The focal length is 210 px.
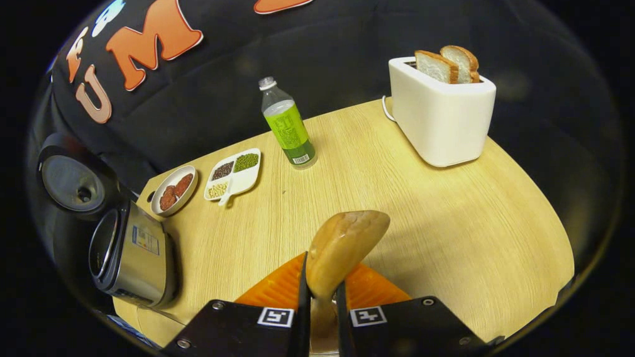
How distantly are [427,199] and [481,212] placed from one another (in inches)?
3.57

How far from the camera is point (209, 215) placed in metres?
0.392

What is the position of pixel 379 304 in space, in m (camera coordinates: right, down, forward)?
(0.030, 0.072, 0.078)

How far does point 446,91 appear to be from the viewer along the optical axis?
0.608 ft

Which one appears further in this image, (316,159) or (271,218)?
(316,159)

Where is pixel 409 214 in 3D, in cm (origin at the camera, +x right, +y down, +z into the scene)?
(12.8, 5.9, 25.7)

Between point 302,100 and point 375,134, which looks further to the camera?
point 302,100

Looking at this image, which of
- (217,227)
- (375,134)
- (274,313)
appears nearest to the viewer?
(274,313)

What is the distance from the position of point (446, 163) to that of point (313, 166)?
24.7 centimetres

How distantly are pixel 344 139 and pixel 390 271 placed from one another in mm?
317

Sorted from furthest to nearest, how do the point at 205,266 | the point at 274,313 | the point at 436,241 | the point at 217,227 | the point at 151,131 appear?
the point at 151,131 > the point at 217,227 > the point at 205,266 > the point at 436,241 > the point at 274,313

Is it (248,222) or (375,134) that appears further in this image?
(375,134)

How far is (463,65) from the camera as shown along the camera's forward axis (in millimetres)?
181

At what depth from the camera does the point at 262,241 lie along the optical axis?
1.002 feet

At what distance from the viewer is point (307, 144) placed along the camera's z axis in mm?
370

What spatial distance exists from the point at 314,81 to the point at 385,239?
0.481 m

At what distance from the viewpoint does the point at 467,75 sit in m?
0.184

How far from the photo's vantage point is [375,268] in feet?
0.724

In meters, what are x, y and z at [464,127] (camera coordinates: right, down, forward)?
(0.203, -0.076, 0.214)

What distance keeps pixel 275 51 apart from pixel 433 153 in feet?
1.525

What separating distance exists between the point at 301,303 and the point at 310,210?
0.240 meters

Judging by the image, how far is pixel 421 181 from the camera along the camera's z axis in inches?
11.29

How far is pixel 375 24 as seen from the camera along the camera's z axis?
36.6 centimetres
